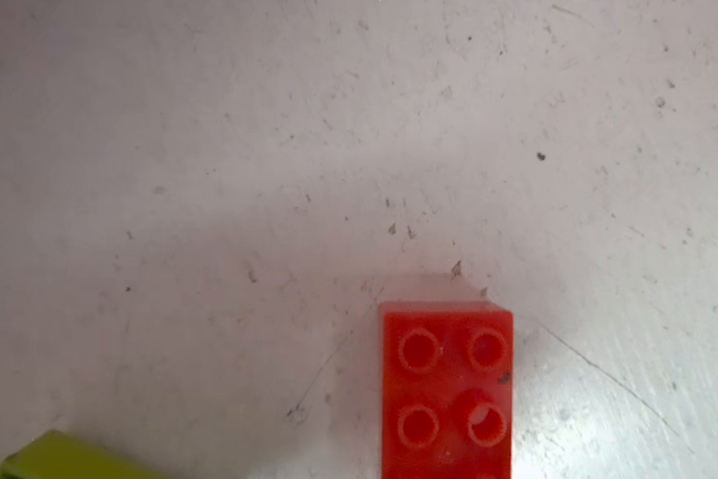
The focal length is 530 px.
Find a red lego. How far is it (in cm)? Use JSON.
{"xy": [449, 342], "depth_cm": 12.4}
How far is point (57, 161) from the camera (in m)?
0.129
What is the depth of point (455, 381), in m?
0.125
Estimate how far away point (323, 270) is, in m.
0.139
